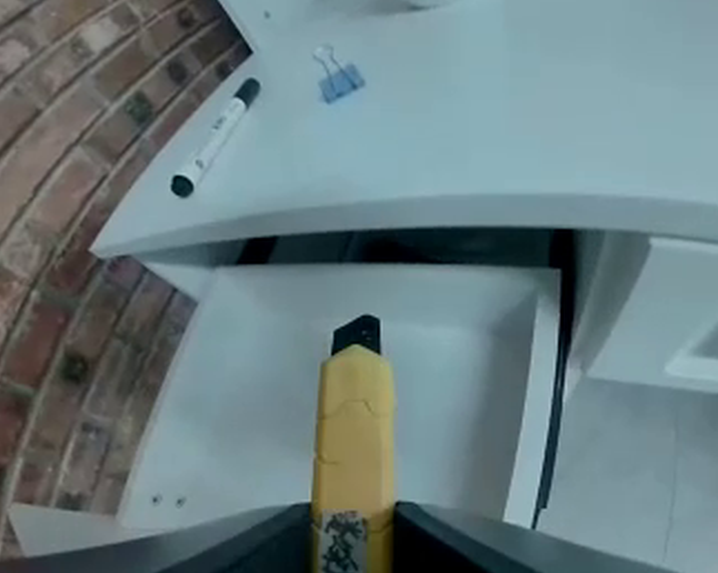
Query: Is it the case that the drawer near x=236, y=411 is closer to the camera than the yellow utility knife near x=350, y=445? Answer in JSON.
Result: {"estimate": false}
